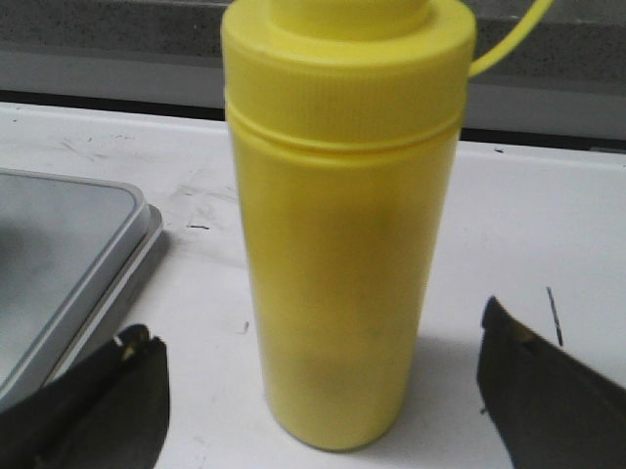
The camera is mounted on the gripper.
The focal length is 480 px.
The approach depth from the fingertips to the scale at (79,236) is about 13 centimetres.
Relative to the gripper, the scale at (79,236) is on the left.
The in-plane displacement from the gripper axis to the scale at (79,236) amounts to 12 centimetres left and 2 centimetres down.
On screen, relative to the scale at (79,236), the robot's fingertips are lower.
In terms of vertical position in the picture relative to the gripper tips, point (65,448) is further down.
